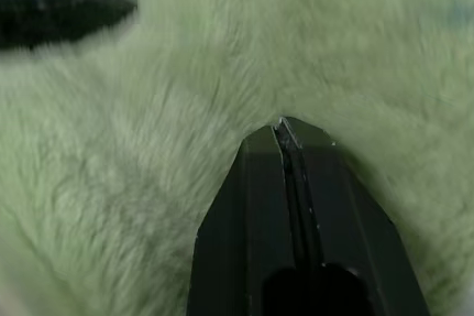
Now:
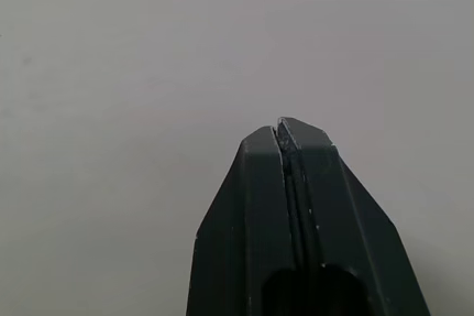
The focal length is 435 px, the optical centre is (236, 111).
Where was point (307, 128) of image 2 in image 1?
on the gripper
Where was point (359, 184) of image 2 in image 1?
on the gripper
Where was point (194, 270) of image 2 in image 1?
on the gripper
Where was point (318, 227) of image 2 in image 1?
on the gripper
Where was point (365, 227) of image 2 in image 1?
on the gripper
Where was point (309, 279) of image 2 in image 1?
on the gripper
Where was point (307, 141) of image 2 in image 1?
on the gripper
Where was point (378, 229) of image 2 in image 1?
on the gripper
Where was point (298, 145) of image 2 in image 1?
on the gripper
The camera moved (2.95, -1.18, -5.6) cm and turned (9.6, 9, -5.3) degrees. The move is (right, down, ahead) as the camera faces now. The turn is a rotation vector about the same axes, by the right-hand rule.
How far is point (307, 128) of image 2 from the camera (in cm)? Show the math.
Match in image 1: it moves with the camera, so can't triangulate
Estimated depth ≈ 8.6 cm
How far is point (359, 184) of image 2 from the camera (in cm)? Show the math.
Match in image 1: it moves with the camera, so can't triangulate
Estimated depth ≈ 7.0 cm
